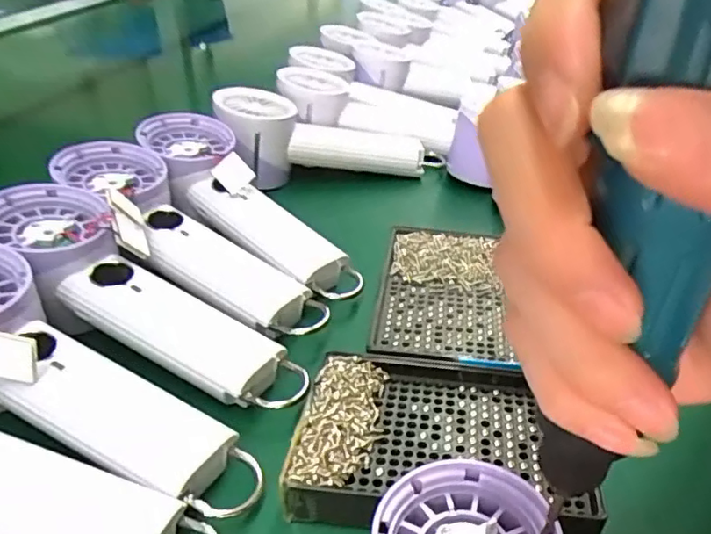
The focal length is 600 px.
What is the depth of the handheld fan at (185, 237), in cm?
36.1
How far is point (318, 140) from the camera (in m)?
0.47
